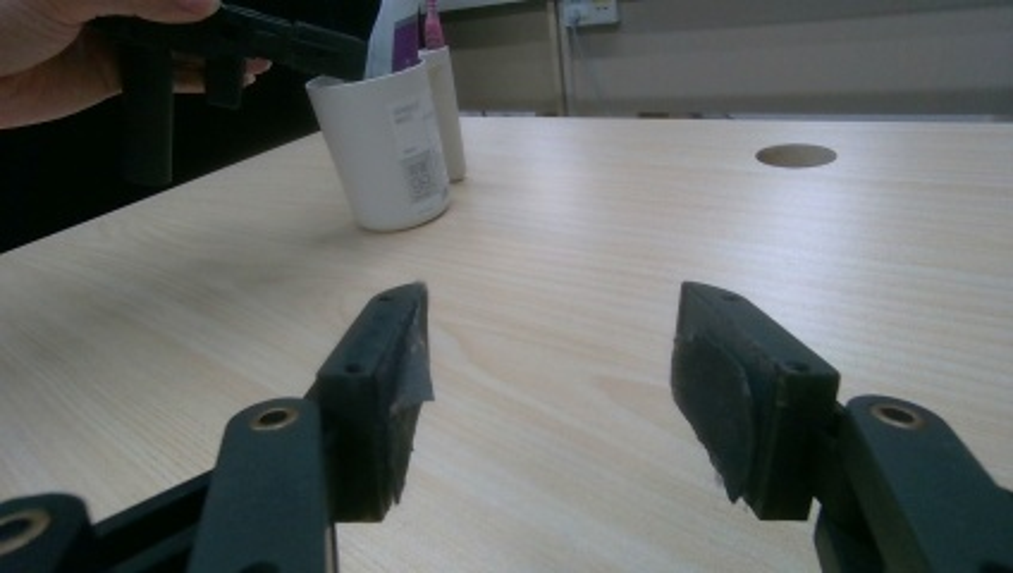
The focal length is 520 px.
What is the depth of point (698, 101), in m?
1.545
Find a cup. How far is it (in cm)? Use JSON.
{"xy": [373, 113], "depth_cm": 30.4}
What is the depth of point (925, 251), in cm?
24.0
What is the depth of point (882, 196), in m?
0.290
